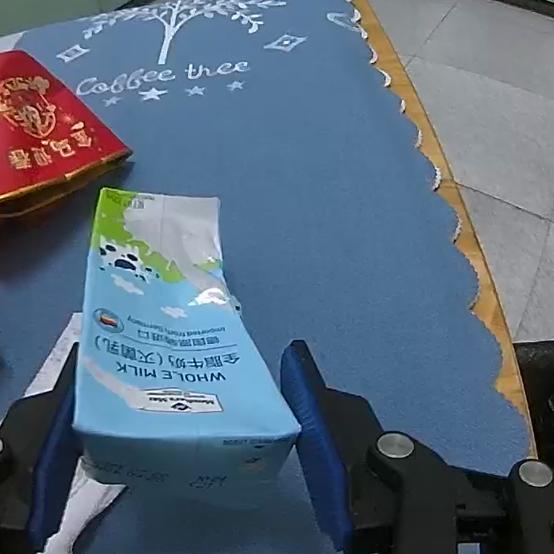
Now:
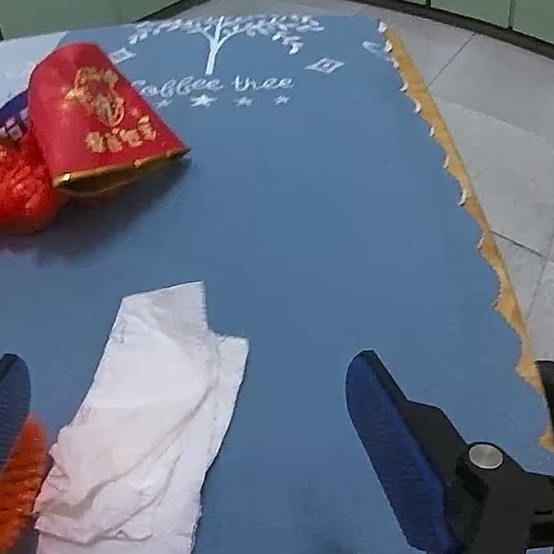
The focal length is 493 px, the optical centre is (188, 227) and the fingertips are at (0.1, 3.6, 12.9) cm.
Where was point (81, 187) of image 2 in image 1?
[7, 209]
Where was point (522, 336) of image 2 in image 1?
[503, 344]
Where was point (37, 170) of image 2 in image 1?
out of view
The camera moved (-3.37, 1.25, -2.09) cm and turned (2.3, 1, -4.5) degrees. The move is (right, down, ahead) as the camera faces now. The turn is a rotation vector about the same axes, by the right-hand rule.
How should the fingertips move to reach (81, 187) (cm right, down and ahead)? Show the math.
Match in image 1: (7, 209)
Lens distortion: small
Without the rotation = (7, 209) rotated by (-2.3, -1, 4.5) degrees = (-1, 214)
Disparity in x = -1 - 81 = -82 px
Pixels from centre = -1 - 188 = -189 px
Depth = (focal length × move right - pixels from centre × move ahead) / disparity = (493 × (-3.37) - (-189) × (-2.09)) / (-82) = (-1661.41 - 395.01) / (-82) = -2056.42 / (-82) = 25.1 cm
Right of the camera ≈ -5.6 cm
Down from the camera ≈ -2.1 cm
From the fingertips = (right, down, depth) - fingertips = (-5.6, -2.1, 25.1) - (0.1, 3.6, 12.9) = (-5.7, -5.7, 12.2) cm
If I closed now, would that point be between the fingertips? no
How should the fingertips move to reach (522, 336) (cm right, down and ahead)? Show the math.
Match in image 1: (503, 344)
Lens distortion: significant, but it mostly cancels in the depth
Without the rotation = (503, 344) rotated by (-2.3, -1, 4.5) degrees = (484, 388)
Disparity in y = 388 - 336 = 52 px
Pixels from centre = 388 - 227 = 161 px
Depth = (focal length × move down - pixels from centre × move ahead) / disparity = (493 × 1.25 - 161 × (-2.09)) / 52 = (616.25 - (-336.49)) / 52 = 952.74 / 52 = 18.3 cm
Right of the camera ≈ 15.3 cm
Down from the camera ≈ 5.0 cm
From the fingertips = (right, down, depth) - fingertips = (15.3, 5.0, 18.3) - (0.1, 3.6, 12.9) = (15.2, 1.4, 5.4) cm
If I closed now, would that point be between the fingertips? no
